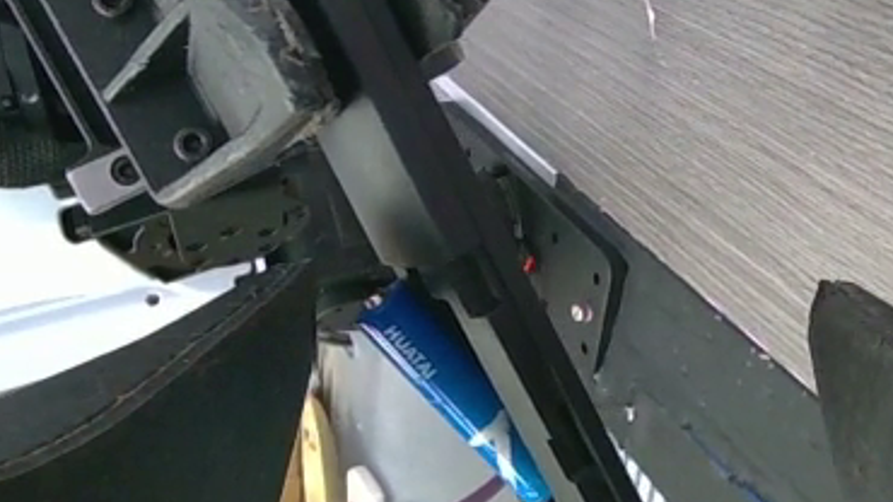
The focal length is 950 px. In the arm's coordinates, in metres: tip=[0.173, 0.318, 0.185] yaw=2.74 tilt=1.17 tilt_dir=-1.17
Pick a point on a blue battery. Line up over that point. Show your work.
Blue battery: pixel (435, 375)
Spot straight below the gripper: (560, 289)
Offset right in the image ≈ -0.004 m
Offset up in the image ≈ -0.011 m
Image right, in the arm's axes = (cos(yaw), sin(yaw)) = (cos(2.74), sin(2.74)) = (-0.920, 0.391)
Image up, in the arm's axes = (-sin(yaw), cos(yaw)) = (-0.391, -0.920)
Move = offset right * image right + offset up * image up = -0.004 * (-0.920, 0.391) + (-0.011) * (-0.391, -0.920) = (0.008, 0.009) m
New position = tip + move = (0.173, 0.318) + (0.008, 0.009) = (0.181, 0.327) m
Length of the move = sqrt(0.008^2 + 0.009^2) = 0.012 m
Already lined up (within 0.02 m)? 0.012 < 0.02, so yes
